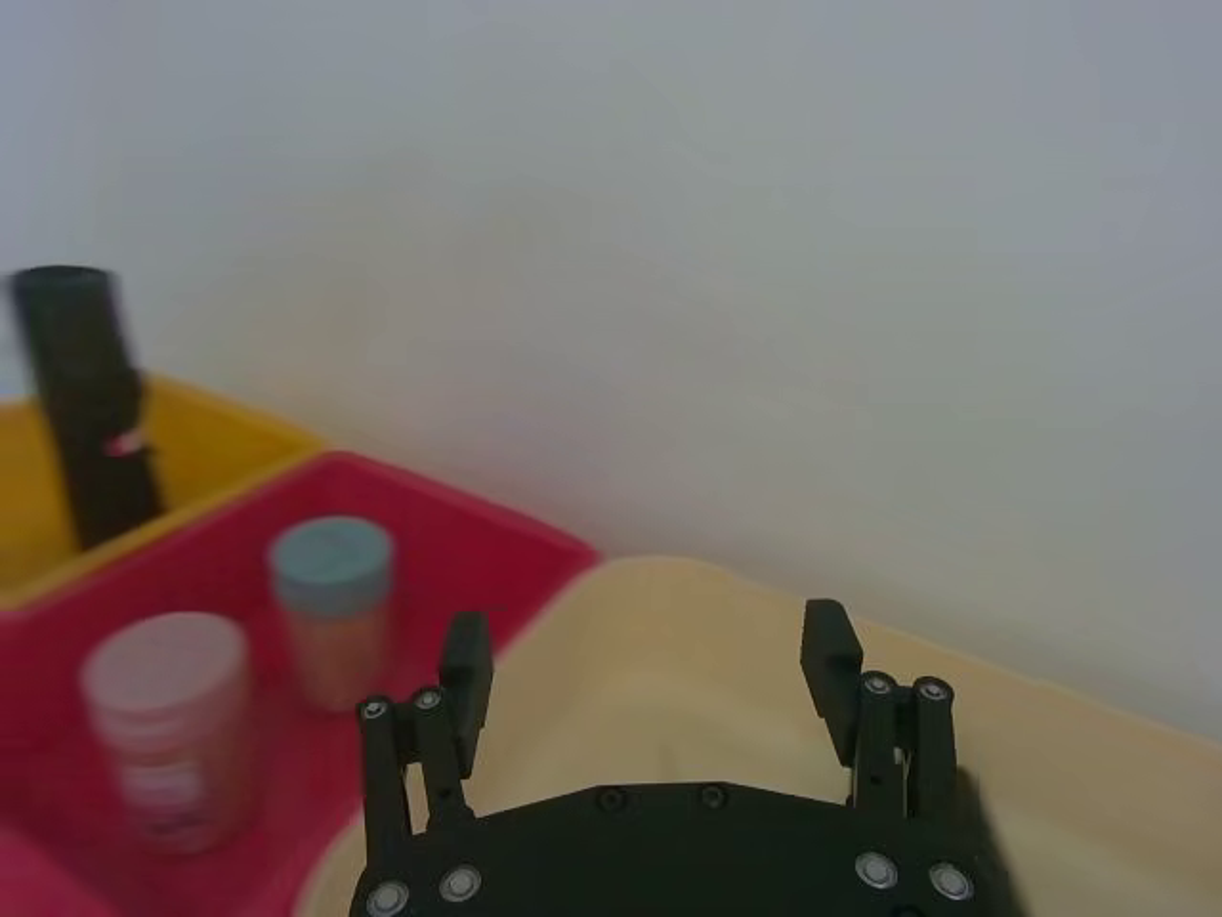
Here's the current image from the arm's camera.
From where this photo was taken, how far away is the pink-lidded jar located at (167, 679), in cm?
25.8 centimeters

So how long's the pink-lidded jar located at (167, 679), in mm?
89 millimeters

